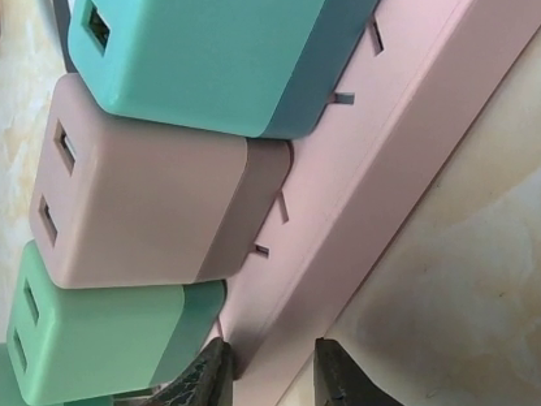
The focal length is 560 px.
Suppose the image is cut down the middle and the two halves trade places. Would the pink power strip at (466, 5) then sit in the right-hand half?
no
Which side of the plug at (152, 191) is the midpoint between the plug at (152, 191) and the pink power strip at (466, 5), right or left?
right
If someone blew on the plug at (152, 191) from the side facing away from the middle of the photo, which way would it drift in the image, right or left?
right
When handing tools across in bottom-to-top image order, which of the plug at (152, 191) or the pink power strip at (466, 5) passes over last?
the pink power strip
